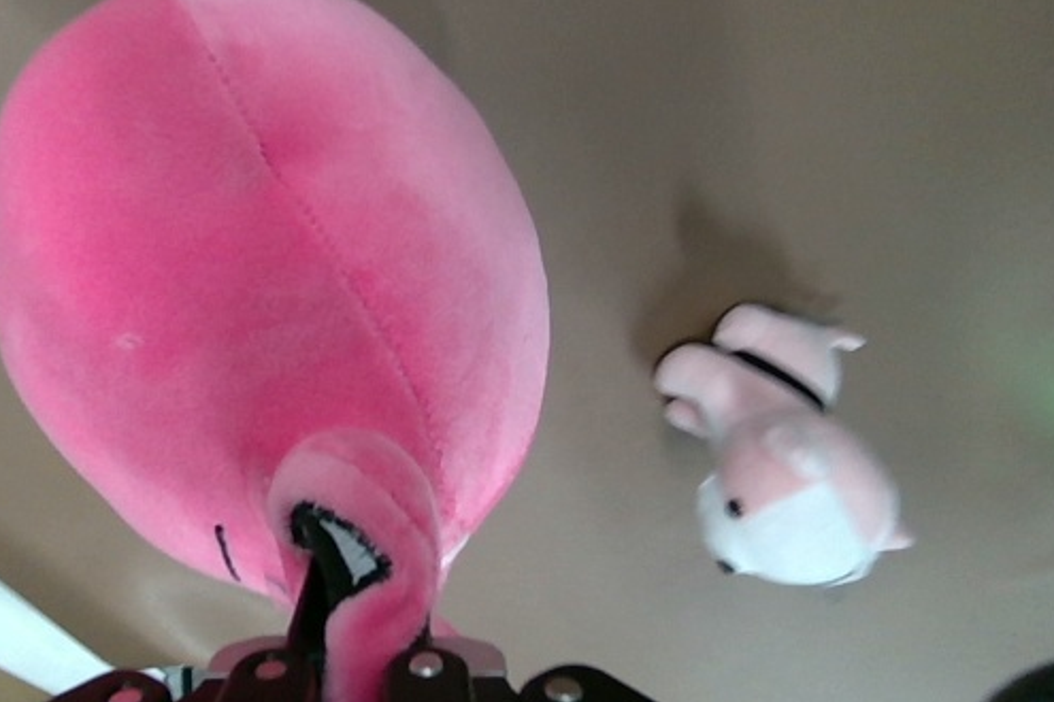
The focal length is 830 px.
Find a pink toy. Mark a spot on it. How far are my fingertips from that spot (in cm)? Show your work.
Where the fingertips would meet: at (368, 598), depth ≈ 16.4 cm
Pink toy: at (797, 507), depth ≈ 49.0 cm
Ahead = object depth - fingertip depth = 49.0 - 16.4 = 32.6 cm
Right of the fingertips ≈ 23.5 cm
Down from the fingertips ≈ 6.5 cm
Distance = √(ahead² + right² + down²) = √(32.6² + 23.5² + 6.5²) = 40.7 cm
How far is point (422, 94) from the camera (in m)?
0.173
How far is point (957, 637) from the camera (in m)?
1.098
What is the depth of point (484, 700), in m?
0.116
